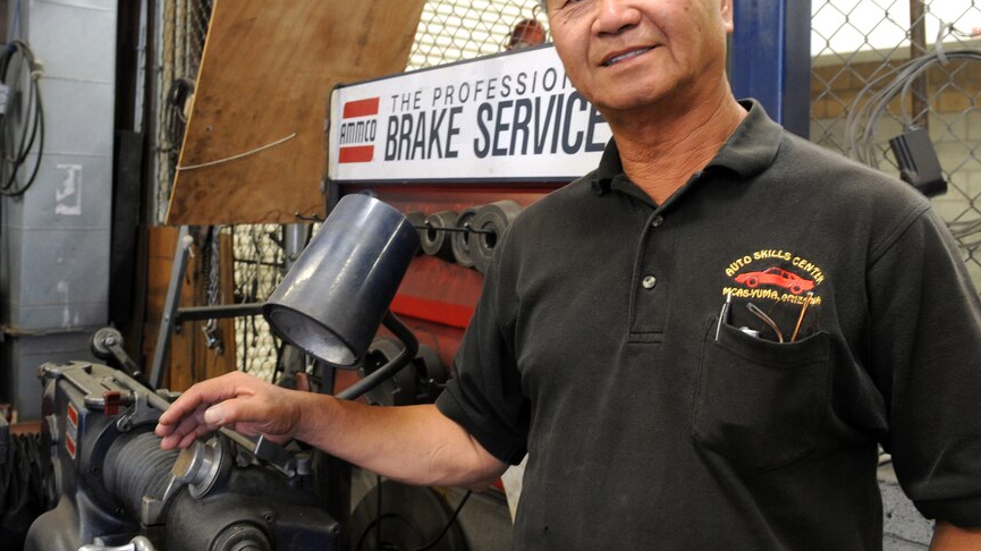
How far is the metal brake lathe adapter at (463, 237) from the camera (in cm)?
170.5
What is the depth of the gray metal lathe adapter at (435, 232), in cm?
179.6
